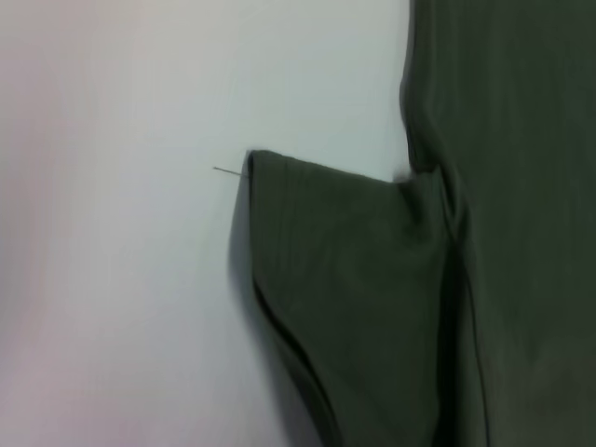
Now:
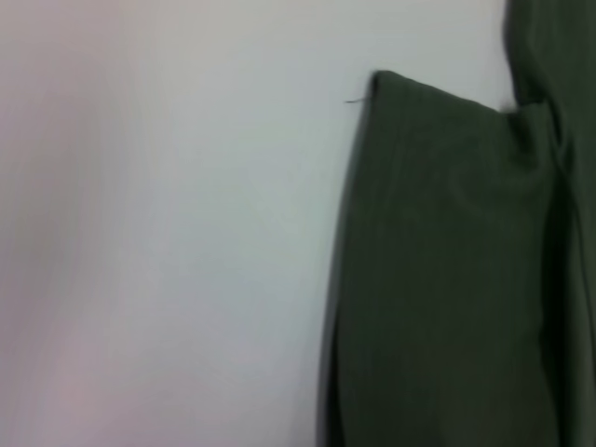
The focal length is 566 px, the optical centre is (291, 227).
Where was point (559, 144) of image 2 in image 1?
[453, 214]
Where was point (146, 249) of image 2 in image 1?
out of view
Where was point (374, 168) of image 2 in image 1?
[252, 241]
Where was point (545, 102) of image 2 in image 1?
[437, 172]
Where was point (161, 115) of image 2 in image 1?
out of view
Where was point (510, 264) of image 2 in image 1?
[401, 341]
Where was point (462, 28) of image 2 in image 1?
[355, 93]
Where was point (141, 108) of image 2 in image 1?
out of view
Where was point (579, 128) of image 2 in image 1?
[475, 197]
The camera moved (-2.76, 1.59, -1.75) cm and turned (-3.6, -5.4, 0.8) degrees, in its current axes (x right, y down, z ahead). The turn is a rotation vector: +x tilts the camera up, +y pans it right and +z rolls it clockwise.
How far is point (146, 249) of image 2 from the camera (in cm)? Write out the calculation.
Match in image 1: out of view, so can't triangulate
Depth: about 18.0 cm
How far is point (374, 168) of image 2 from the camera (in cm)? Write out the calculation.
Match in image 1: (252, 241)
Lens distortion: small
With the camera's turn undone = (252, 241) rotated by (3.6, 5.4, -0.8) degrees = (305, 206)
Parallax in x = 305 - 374 = -69 px
Pixels from centre = 305 - 291 = 14 px
Depth = (focal length * move right - pixels from centre * move ahead) / parallax = (566 * (-2.76) - 14 * (-1.75)) / (-69) = (-1562.16 - (-24.5)) / (-69) = -1537.66 / (-69) = 22.3 cm
